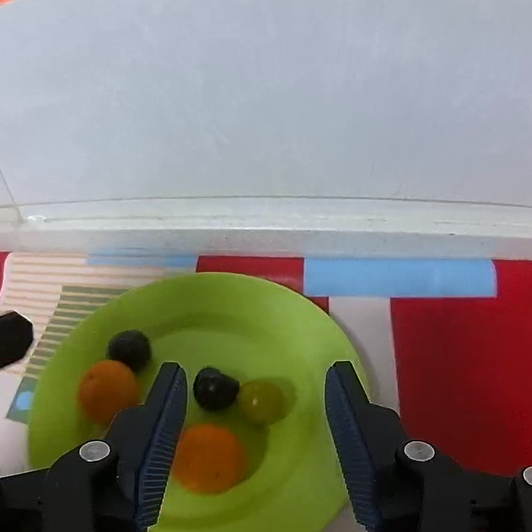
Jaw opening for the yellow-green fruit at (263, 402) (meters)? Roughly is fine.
A gripper closing on the yellow-green fruit at (263, 402) needs an opening of about 0.03 meters.
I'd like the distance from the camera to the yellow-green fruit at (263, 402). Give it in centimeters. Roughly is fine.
The yellow-green fruit at (263, 402) appears at a camera distance of 23 centimeters.
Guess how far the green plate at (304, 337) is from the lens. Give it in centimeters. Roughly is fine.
The camera sees the green plate at (304, 337) at a depth of 27 centimeters.
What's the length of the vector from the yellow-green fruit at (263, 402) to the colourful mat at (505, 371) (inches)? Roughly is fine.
Going straight from the yellow-green fruit at (263, 402) to the colourful mat at (505, 371) covers 7 inches.
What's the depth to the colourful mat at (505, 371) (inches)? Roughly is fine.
Looking through the camera, the colourful mat at (505, 371) is about 10 inches away.
